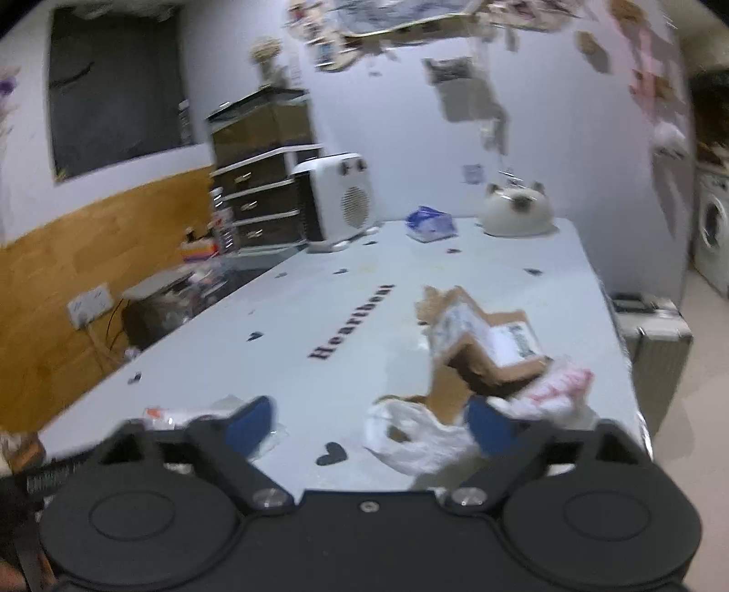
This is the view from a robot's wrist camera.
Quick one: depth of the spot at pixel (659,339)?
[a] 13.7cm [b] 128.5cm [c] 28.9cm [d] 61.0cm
d
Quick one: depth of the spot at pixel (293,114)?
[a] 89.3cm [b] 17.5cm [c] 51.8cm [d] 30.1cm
a
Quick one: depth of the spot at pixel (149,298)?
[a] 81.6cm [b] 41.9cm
a
